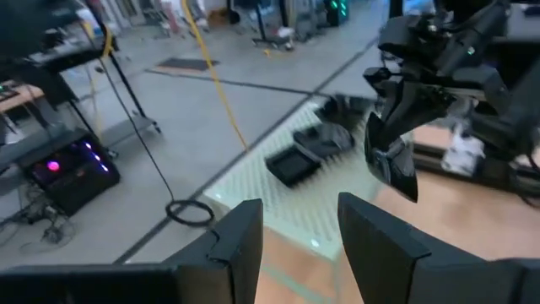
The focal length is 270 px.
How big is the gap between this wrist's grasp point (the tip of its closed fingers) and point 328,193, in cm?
28.6

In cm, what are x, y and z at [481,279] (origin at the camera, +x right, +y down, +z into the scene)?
(3.1, 1.9, 4.0)

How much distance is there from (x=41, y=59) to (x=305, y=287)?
2643 mm

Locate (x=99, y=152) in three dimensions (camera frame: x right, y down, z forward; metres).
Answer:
(-1.362, -0.020, 2.136)

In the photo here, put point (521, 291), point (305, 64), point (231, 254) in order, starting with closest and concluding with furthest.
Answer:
1. point (521, 291)
2. point (231, 254)
3. point (305, 64)

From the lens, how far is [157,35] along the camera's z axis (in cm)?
595.5

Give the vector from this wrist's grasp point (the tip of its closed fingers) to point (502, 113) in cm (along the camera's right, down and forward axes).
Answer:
(21.2, -5.9, 15.1)

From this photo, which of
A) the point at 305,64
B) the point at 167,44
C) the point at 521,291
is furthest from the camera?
the point at 167,44

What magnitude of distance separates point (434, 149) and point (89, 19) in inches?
105.35

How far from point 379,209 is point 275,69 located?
3674 millimetres

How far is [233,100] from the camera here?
3.092 meters

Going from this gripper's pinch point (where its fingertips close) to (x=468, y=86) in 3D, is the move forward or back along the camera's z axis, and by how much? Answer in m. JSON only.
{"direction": "forward", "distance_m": 0.149}

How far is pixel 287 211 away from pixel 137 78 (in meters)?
4.798

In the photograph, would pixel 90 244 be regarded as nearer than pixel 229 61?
Yes

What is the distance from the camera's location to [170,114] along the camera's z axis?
3.135 metres

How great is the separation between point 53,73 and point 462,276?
2872 millimetres

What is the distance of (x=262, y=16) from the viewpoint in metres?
4.477

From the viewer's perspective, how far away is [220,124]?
2.706m

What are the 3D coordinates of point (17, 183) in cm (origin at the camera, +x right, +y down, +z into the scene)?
(-192.0, 21.6, 203.8)

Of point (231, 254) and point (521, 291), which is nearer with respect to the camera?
point (521, 291)

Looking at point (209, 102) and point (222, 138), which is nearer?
point (222, 138)

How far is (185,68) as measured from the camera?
14.470ft

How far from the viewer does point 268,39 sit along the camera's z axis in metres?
4.385

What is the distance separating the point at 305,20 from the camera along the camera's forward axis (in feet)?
14.413

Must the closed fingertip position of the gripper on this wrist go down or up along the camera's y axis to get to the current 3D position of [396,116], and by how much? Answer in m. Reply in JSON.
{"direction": "up", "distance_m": 0.065}

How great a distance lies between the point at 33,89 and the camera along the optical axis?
1.930 meters

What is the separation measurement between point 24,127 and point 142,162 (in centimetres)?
90.6
